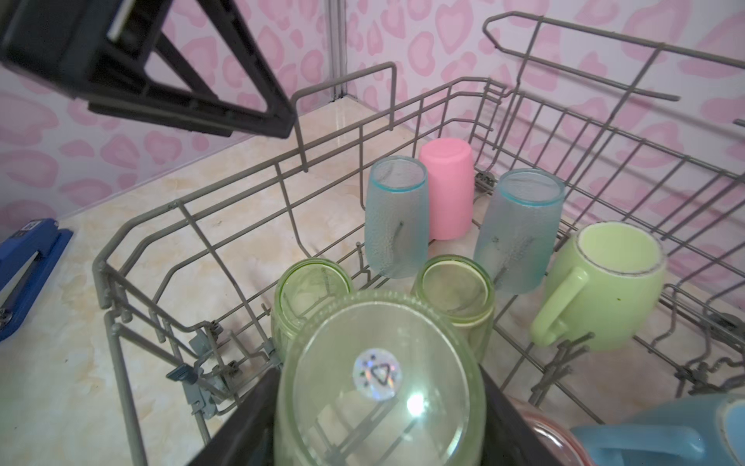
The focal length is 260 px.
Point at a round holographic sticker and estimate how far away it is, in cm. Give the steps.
Location: (377, 375)
Opposite edges: (353, 374), (401, 374)
Size in pixels = 401 − 353 = 48 px
True size ≈ 1.3 cm
Distance = focal length × true size / size in pixels = 260 × 1.3 / 48 = 7.0 cm
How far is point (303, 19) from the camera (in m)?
0.583
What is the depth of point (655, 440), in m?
0.162
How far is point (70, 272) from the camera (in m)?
0.349
